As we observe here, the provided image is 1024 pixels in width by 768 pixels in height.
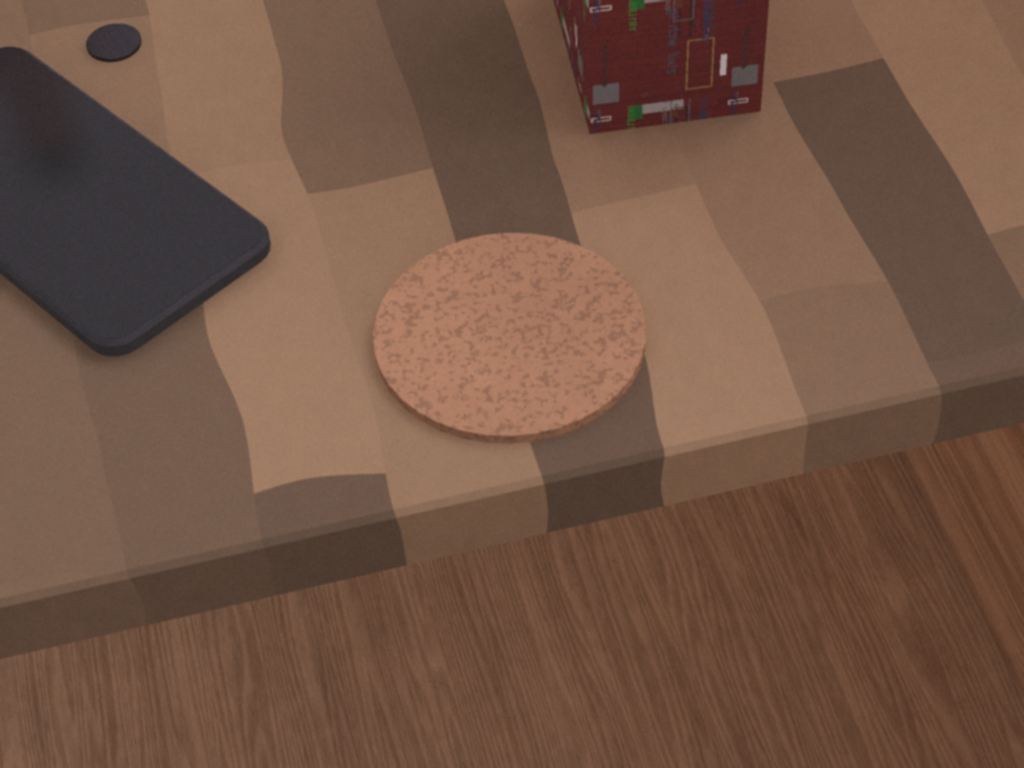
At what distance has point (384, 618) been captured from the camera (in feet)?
5.037

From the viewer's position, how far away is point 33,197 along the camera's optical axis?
28.41 inches

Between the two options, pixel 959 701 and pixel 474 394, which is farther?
pixel 959 701

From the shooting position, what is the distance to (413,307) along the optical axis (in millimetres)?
686

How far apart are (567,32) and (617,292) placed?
5.05 inches

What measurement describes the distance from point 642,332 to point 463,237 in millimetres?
79

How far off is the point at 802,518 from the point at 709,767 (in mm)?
234

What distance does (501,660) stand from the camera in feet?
4.946

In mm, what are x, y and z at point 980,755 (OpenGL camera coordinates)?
(331, -263, -1442)

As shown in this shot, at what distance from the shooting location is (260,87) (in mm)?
768

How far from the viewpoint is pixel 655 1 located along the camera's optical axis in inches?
27.64

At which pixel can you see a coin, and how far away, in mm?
(113, 42), 785 mm

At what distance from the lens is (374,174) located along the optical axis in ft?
2.412

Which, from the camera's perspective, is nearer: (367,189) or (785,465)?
(785,465)

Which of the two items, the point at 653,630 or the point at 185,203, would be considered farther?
the point at 653,630

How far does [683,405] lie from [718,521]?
935mm

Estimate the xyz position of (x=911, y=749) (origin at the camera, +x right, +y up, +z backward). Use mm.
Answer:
(283, -259, -1447)

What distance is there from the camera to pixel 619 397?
0.662 meters
